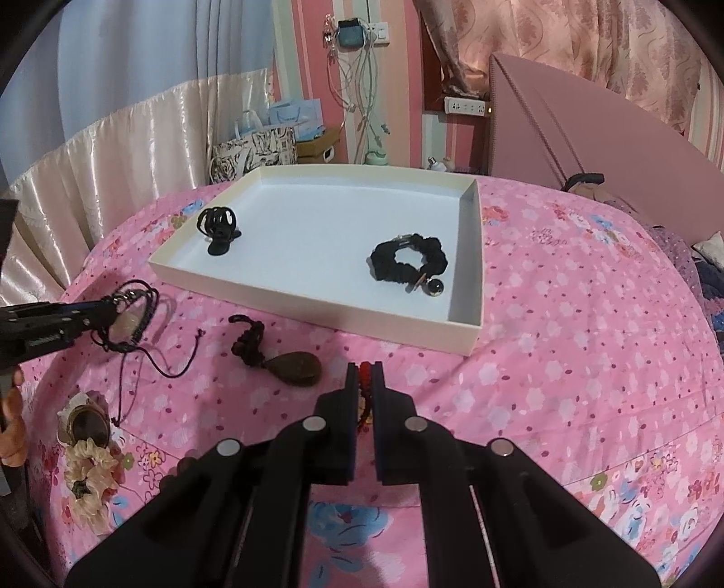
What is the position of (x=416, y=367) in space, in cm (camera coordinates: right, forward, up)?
(3.6, 18.0, -4.7)

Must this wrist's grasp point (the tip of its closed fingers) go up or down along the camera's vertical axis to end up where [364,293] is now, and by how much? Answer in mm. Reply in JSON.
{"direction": "up", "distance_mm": 39}

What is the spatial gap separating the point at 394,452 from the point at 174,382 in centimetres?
19.4

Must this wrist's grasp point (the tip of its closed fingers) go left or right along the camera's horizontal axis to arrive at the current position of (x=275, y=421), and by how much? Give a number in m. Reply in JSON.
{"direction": "left", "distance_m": 0.056}

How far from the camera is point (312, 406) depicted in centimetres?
16.4

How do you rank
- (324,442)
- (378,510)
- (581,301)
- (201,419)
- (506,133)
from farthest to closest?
(506,133), (581,301), (201,419), (378,510), (324,442)

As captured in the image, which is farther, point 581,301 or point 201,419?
point 581,301

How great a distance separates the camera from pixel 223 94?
1.908 feet

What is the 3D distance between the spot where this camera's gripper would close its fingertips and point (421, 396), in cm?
5.6

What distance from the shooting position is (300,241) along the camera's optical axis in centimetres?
28.6

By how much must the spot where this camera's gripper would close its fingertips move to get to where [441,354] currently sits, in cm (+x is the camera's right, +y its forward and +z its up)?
(5.4, 5.6, -0.4)

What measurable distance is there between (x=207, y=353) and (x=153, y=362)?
5.9 cm

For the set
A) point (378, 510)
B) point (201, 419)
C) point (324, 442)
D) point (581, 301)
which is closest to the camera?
point (324, 442)

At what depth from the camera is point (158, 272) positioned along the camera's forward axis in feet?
0.812

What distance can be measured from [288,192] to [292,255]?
155 millimetres

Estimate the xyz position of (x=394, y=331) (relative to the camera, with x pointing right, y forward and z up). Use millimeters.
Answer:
(21, 184, -23)

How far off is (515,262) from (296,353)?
0.213 m

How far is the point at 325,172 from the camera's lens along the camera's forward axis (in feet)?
1.196

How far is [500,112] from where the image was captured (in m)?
0.667

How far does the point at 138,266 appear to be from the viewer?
0.940 ft

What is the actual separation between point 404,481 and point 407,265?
183 mm

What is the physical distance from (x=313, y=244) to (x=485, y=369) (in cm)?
20.0

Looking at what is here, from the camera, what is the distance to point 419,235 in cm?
25.3

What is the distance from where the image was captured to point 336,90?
0.813 metres

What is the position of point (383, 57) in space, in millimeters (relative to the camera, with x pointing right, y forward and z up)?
(73, 693, 822)

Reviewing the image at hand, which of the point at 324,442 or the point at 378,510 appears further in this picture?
the point at 378,510
